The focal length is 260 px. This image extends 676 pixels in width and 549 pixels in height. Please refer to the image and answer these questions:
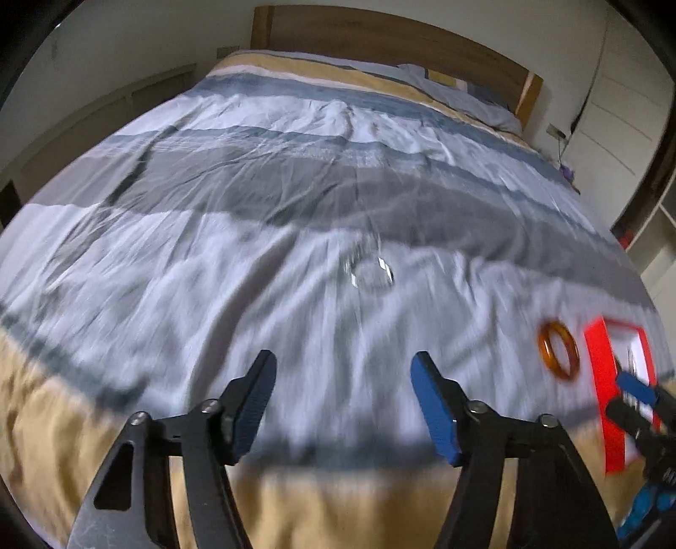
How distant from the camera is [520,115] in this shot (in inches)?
44.67

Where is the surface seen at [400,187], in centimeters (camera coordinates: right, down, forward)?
(7.6, -13.4, 32.4)

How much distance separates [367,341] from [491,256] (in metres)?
0.20

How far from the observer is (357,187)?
0.30 m

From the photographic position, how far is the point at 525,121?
1154 mm

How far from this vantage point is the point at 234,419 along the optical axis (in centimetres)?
6.5

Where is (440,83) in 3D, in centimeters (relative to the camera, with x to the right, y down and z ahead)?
(53.2, -112.6, 103.6)

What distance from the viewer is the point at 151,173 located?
0.875ft

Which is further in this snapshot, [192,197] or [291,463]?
[192,197]

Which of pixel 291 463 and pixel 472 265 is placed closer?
pixel 291 463

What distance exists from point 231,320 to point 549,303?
341 millimetres

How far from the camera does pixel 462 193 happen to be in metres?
0.36

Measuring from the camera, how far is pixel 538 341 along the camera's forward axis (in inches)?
8.20

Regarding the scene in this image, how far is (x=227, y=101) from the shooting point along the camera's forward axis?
522 mm

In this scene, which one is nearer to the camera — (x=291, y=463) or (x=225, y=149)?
(x=291, y=463)

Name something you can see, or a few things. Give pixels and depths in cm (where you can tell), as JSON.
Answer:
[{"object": "striped bedspread", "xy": [253, 210], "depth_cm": 24.4}, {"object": "amber bangle", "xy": [558, 350]}, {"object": "thin silver bracelet", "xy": [371, 272]}]

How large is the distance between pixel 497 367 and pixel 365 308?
0.12 meters

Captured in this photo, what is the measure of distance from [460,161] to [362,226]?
1.212ft
